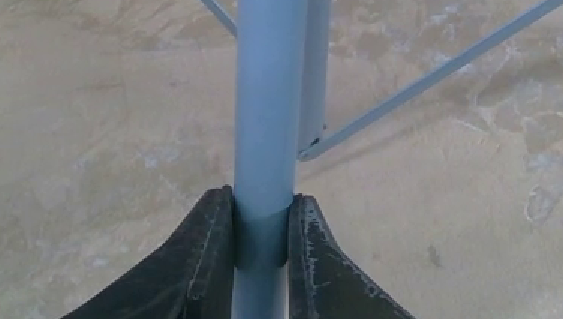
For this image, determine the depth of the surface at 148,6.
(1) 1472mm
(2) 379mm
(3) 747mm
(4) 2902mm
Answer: 2
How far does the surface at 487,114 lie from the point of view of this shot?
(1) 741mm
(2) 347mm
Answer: 2
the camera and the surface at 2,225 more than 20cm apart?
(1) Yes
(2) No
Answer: 1
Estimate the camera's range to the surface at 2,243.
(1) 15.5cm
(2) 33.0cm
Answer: 2
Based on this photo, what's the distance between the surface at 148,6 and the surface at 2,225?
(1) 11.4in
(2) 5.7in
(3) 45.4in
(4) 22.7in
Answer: 2
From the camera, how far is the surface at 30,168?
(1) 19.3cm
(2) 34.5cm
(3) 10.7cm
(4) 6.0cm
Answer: 2
